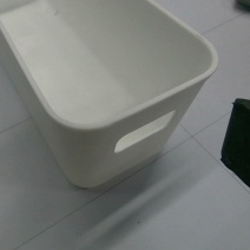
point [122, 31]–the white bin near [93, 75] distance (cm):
5.9
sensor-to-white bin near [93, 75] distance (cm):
25.3
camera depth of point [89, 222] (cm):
17.9
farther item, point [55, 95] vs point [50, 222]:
point [55, 95]
